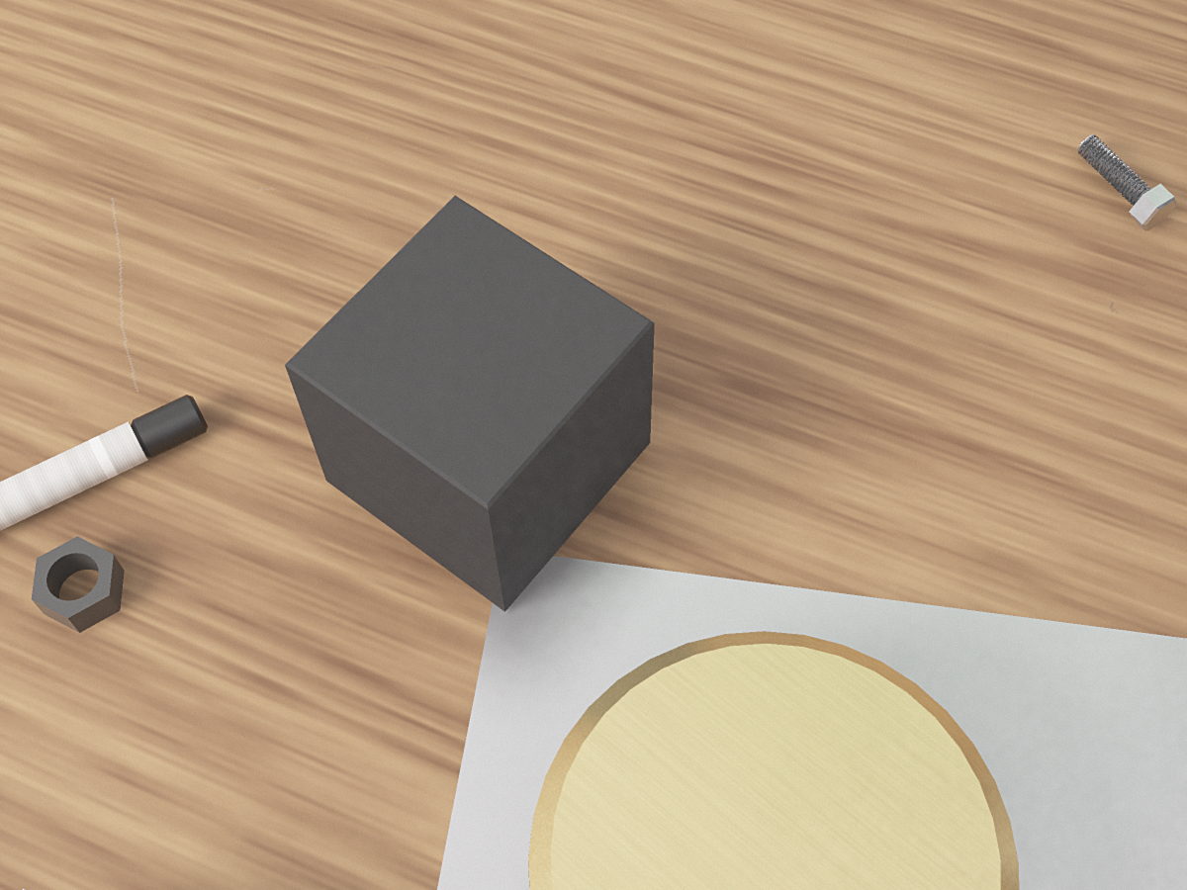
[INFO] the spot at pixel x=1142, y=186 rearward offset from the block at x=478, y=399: 76 mm
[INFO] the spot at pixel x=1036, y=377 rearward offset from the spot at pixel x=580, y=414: 58 mm
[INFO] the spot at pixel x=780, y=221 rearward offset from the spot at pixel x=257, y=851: 69 mm
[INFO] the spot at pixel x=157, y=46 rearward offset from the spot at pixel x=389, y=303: 100 mm
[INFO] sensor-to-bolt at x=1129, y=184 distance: 377 mm
